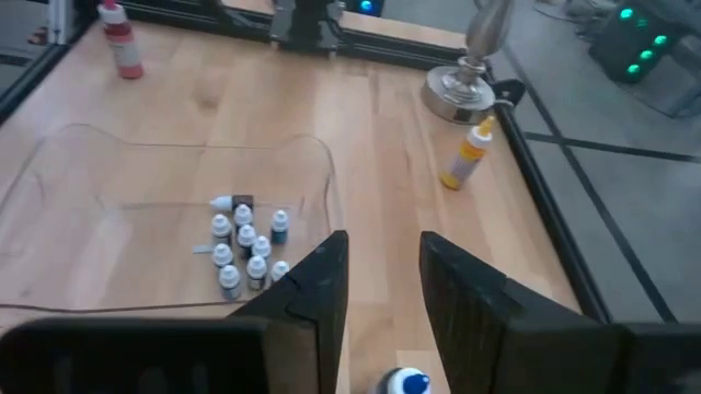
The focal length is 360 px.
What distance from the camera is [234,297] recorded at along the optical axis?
34.7 cm

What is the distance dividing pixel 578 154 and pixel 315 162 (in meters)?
2.209

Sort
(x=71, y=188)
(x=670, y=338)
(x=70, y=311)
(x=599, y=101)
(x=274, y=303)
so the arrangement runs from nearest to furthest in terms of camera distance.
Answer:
(x=670, y=338), (x=274, y=303), (x=70, y=311), (x=71, y=188), (x=599, y=101)

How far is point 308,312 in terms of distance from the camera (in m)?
0.062

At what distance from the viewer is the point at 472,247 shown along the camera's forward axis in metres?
0.449

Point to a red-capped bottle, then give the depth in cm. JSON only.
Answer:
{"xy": [118, 44], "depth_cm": 48.1}

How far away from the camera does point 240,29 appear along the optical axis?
0.637m

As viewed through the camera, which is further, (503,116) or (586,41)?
(586,41)

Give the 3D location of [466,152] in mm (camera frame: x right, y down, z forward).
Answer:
(150, -59, 467)

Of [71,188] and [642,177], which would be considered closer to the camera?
[71,188]

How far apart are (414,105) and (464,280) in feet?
1.908

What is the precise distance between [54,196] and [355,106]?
1.356 ft

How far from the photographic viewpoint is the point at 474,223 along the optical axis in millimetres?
475

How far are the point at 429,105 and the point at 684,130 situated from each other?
306.4 centimetres

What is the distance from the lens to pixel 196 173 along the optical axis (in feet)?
1.433

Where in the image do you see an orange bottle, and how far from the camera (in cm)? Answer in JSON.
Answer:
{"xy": [466, 157], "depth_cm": 46.9}

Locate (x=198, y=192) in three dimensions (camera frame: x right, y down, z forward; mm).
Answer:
(-181, -7, 420)

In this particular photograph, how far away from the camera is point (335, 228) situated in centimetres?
42.7

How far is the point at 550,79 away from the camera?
8.982 feet

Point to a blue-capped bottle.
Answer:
[408, 384]
